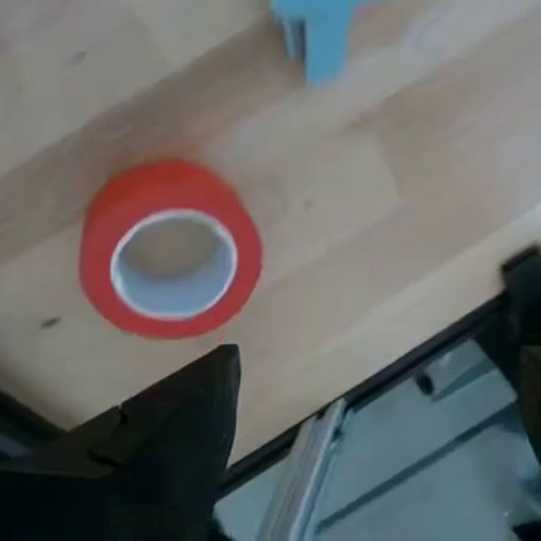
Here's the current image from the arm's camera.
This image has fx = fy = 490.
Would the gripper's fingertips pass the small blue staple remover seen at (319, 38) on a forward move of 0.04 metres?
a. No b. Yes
a.
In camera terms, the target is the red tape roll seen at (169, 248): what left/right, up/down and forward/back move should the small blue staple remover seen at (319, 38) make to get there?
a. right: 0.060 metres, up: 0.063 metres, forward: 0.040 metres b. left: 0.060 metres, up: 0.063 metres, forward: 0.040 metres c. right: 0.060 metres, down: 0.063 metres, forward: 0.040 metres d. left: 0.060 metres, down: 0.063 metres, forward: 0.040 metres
d.
